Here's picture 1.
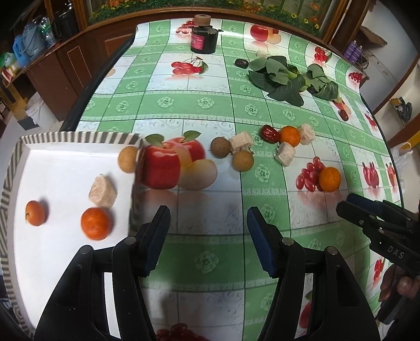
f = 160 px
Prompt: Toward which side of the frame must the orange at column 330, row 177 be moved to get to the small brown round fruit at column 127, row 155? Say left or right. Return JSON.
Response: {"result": "left"}

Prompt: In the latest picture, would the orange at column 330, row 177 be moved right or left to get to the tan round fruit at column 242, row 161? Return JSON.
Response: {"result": "left"}

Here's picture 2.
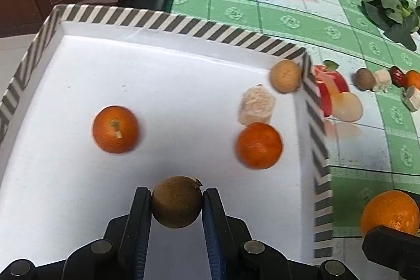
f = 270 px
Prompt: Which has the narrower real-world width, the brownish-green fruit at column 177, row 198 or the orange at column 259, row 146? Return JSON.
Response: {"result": "brownish-green fruit"}

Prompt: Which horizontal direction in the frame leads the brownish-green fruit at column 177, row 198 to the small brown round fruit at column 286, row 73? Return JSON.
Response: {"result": "right"}

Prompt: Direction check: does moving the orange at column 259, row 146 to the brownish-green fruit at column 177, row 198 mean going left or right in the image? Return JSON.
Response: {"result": "left"}

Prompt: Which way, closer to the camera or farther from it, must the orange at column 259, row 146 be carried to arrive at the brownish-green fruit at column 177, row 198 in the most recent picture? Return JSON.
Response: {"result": "closer"}

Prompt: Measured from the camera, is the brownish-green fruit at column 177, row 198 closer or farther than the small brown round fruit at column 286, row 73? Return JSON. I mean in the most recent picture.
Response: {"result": "closer"}

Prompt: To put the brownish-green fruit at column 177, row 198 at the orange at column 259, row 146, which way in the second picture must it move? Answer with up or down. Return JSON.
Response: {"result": "up"}

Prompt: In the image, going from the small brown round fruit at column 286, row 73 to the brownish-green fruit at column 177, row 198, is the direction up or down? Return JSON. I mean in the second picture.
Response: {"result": "down"}

